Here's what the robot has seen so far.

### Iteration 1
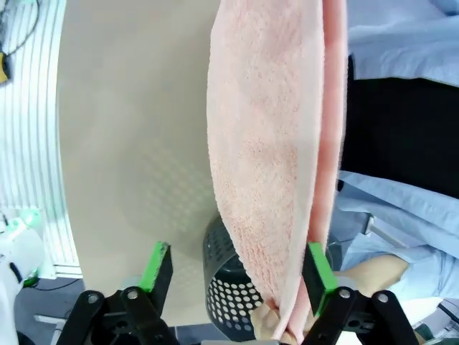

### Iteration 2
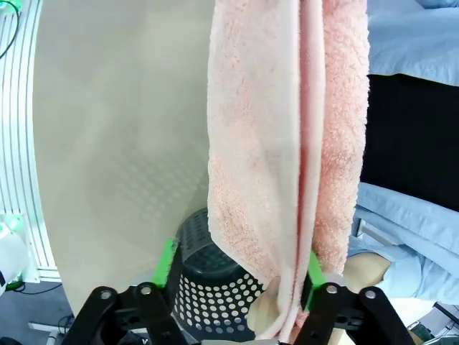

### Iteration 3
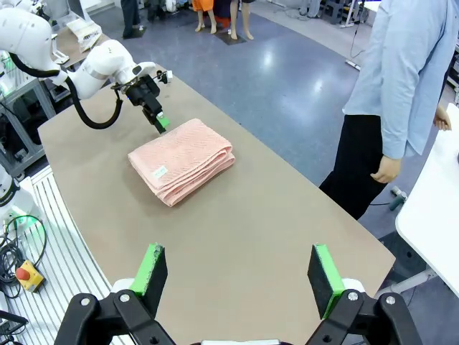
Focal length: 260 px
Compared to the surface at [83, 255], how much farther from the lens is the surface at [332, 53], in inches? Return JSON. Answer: {"value_in": 91.1}
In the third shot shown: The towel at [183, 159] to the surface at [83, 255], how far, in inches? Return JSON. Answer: {"value_in": 17.8}
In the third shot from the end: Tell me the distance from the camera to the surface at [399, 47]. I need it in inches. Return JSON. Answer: {"value_in": 15.1}
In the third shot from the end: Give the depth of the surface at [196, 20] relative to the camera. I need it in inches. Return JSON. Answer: {"value_in": 17.3}
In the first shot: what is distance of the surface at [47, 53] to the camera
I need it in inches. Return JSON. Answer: {"value_in": 19.3}
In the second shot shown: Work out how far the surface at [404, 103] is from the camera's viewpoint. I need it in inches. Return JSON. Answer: {"value_in": 13.6}
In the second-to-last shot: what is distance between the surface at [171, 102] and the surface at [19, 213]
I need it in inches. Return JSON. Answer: {"value_in": 22.2}
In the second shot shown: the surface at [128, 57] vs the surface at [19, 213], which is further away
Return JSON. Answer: {"value": "surface at [19, 213]"}
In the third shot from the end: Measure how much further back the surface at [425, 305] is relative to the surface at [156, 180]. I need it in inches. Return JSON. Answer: {"value_in": 19.6}
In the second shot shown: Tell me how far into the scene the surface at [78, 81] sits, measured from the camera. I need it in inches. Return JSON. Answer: {"value_in": 16.7}
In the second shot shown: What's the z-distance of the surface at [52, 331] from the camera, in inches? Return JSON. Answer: {"value_in": 55.2}
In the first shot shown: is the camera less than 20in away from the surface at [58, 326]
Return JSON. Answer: {"value": false}
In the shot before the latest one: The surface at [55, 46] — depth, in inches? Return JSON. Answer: {"value_in": 15.4}
